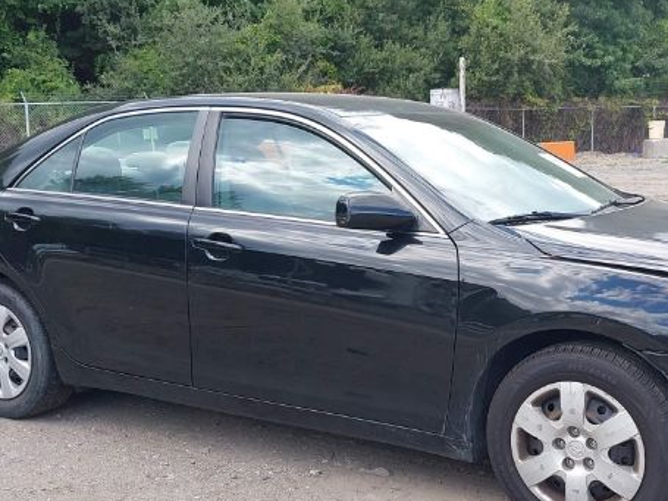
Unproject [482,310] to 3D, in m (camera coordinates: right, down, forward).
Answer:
(0.57, 0.23, 3.84)

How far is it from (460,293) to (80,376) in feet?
6.97

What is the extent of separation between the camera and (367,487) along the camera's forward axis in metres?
4.30

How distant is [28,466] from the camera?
464cm

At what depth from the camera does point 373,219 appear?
3.99m

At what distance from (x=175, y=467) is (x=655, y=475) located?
2.17m

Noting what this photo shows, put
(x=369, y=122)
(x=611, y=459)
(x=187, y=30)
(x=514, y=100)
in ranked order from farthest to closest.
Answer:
(x=514, y=100)
(x=187, y=30)
(x=369, y=122)
(x=611, y=459)

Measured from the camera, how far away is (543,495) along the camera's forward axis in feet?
12.2

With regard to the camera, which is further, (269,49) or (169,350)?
(269,49)

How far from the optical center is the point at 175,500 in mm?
4230

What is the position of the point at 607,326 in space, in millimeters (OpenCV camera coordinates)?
(984, 275, 3581)

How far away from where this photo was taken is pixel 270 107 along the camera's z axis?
468 centimetres

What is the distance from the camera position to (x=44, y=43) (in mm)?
30240

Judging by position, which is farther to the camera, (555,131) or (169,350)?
(555,131)

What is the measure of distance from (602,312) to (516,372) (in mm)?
413

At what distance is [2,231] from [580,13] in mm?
39229

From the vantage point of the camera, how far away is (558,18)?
1417 inches

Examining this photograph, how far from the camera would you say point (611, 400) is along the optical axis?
3574mm

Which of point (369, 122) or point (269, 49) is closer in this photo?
point (369, 122)

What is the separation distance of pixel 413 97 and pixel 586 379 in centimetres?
3012

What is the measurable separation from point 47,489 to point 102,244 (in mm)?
1163

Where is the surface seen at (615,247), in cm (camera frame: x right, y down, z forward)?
(107, -1, 379)

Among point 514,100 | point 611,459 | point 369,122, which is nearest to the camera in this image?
point 611,459
